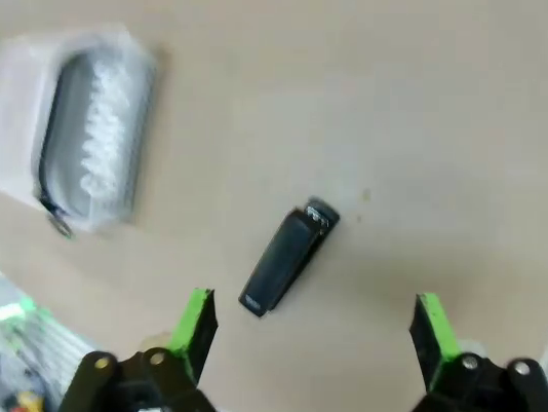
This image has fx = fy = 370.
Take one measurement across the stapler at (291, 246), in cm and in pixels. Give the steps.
True size: about 12.0 cm
Edges: (247, 308), (324, 202)
Size in the image = sqrt((324 - 247)^2 + (308 - 202)^2) = 131 px
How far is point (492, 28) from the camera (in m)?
0.291
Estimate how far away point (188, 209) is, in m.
0.383
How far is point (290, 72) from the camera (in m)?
0.350
